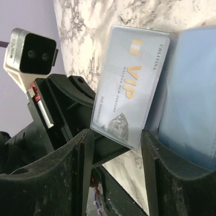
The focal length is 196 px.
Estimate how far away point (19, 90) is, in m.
0.699
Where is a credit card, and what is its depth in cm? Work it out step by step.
Position in the image: (130, 86)
Opposite edges: (116, 141), (142, 29)
Size in pixels = sqrt((142 - 116)^2 + (141 - 29)^2) = 115 px
Actual size ≈ 9.0 cm
Distance from the camera = focal length * actual size / size in pixels = 196 * 9.0 / 115 = 15.3 cm
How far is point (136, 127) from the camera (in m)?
0.151
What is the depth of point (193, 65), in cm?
11.0
